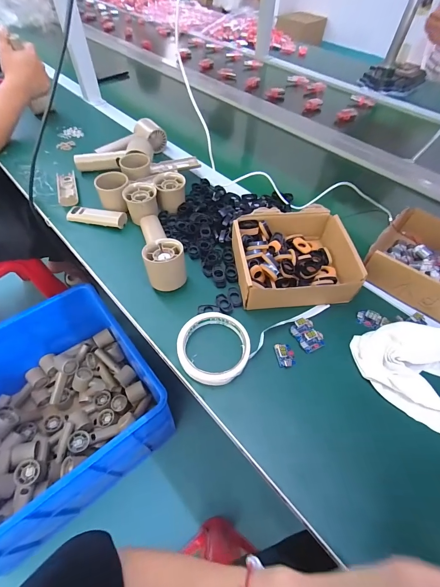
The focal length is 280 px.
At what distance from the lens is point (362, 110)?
0.867 meters

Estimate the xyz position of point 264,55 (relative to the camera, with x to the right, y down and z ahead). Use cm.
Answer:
(16.7, -88.2, 104.1)

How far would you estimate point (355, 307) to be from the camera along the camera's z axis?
41.6 centimetres

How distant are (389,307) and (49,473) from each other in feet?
2.999

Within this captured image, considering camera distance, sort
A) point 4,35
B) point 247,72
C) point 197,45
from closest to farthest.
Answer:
1. point 4,35
2. point 247,72
3. point 197,45

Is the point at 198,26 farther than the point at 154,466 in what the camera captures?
Yes

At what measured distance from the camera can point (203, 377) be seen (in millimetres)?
337

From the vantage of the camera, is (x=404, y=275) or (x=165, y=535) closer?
(x=404, y=275)

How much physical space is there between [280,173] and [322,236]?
97.7 cm

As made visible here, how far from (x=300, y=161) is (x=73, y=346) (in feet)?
3.881

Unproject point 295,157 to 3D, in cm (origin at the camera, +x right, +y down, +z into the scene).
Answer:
(33.4, -60.2, 124.2)

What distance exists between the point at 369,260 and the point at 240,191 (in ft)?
0.925

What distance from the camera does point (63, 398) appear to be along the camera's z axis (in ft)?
3.039

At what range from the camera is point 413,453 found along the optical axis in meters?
0.314

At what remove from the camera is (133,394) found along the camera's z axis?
0.909 metres

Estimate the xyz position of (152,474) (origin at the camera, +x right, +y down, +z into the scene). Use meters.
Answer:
(-0.211, 0.563, 0.874)

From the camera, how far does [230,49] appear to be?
1.108 meters

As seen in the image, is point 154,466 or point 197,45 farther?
point 197,45

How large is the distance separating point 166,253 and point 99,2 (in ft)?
6.110

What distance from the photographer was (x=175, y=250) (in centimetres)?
41.0

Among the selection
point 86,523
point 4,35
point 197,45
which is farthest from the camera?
point 197,45

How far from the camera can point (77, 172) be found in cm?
59.1

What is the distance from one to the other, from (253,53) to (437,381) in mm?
1270
